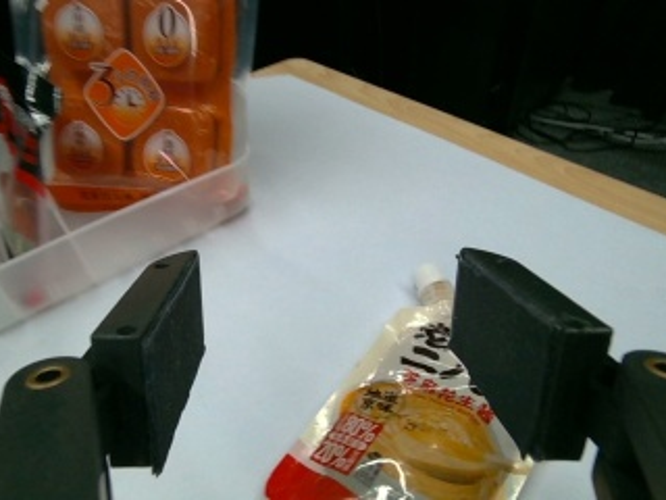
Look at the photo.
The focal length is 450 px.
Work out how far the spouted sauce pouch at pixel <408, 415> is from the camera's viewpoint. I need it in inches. 8.4 inches
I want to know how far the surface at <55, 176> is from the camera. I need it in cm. 32.7 centimetres
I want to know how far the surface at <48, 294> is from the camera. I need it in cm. 27.5 centimetres
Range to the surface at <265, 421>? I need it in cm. 22.8 centimetres
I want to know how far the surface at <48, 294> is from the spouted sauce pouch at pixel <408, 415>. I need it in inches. 9.1 inches
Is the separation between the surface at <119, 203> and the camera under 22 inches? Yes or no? yes
